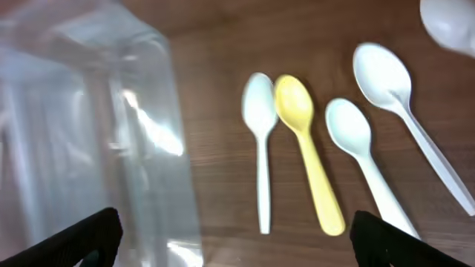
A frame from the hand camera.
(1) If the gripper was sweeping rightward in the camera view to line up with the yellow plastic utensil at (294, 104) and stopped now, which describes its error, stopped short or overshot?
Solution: stopped short
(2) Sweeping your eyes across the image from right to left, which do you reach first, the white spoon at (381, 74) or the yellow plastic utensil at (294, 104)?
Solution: the white spoon
